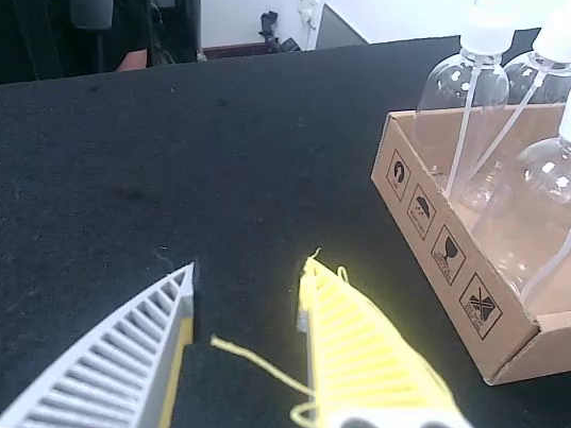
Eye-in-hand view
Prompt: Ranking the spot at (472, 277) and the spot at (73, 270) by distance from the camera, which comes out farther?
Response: spot at (73, 270)

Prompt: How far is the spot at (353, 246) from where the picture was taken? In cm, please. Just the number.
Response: 28.8

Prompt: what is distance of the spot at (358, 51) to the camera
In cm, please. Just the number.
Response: 47.4

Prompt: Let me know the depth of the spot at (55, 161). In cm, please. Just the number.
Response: 32.4

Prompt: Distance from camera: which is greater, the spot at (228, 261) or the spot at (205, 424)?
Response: spot at (228, 261)

